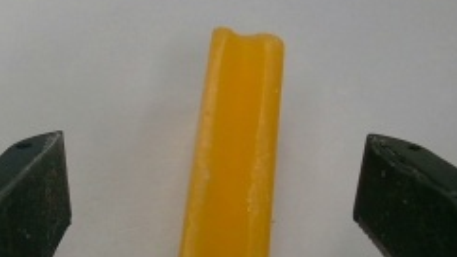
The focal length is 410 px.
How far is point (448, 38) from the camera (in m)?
0.243
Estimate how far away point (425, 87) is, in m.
0.233
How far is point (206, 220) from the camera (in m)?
0.136
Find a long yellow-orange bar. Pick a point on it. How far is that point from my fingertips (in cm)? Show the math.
Where the fingertips would meet: pixel (223, 175), depth ≈ 11.2 cm
Long yellow-orange bar: pixel (236, 176), depth ≈ 14.1 cm
Ahead = object depth − fingertip depth = 14.1 − 11.2 = 2.9 cm
Right of the fingertips ≈ 0.7 cm
Down from the fingertips ≈ 0.1 cm
Straight-line distance = √(ahead² + right² + down²) = √(2.9² + 0.7² + 0.1²) = 3.0 cm
